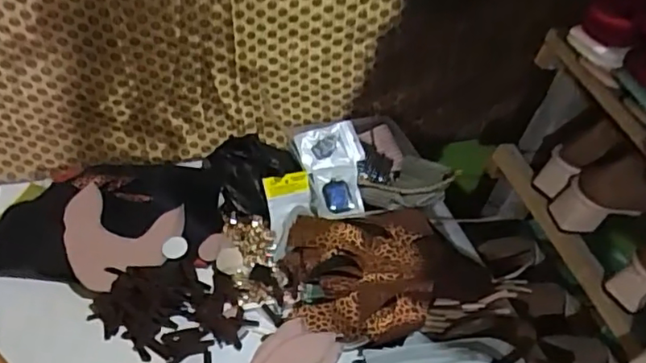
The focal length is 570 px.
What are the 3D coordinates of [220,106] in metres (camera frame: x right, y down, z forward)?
(-0.183, -0.131, 0.981)

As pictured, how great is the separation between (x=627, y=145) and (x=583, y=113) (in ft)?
0.34

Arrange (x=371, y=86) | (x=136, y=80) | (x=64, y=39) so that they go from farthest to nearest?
(x=371, y=86)
(x=136, y=80)
(x=64, y=39)

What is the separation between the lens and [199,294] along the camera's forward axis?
76.1cm

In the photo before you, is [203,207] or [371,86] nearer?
[203,207]

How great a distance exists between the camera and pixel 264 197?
0.82m

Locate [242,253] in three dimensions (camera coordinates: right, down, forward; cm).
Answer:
(-11.8, 10.2, 80.2)

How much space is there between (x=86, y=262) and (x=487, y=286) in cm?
55.9

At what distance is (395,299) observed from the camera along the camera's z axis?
73.9 centimetres

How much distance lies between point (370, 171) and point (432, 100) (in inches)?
11.15

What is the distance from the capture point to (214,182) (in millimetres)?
841

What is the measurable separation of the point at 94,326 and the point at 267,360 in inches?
8.80

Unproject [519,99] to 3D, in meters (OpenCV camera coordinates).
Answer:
(0.382, -0.165, 1.195)

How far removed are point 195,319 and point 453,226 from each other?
439mm

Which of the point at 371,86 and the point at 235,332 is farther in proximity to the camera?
the point at 371,86

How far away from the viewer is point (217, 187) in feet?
2.75

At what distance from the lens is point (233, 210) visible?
83.0cm

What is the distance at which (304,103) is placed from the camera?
3.392 feet

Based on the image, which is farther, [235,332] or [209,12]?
[209,12]

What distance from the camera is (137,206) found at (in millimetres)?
834

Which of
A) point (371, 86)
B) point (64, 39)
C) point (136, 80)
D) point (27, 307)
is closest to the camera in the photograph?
point (27, 307)

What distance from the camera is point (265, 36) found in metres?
0.90

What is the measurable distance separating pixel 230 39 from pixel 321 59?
168 mm
